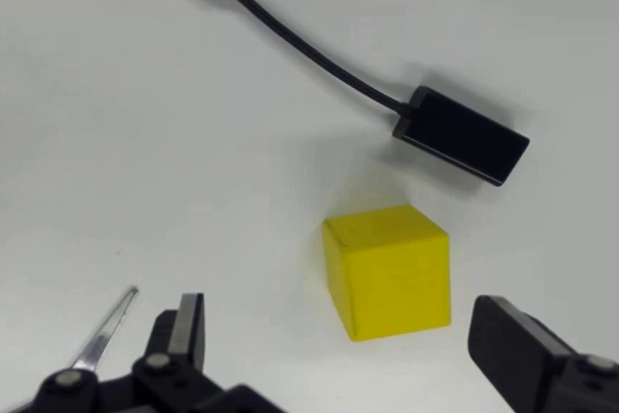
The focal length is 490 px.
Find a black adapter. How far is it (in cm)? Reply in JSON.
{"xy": [461, 135], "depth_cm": 24.3}
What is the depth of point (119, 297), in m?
0.284
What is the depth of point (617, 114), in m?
0.255
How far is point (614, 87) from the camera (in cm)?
25.0
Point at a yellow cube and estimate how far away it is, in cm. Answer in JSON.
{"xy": [396, 284], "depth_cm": 23.2}
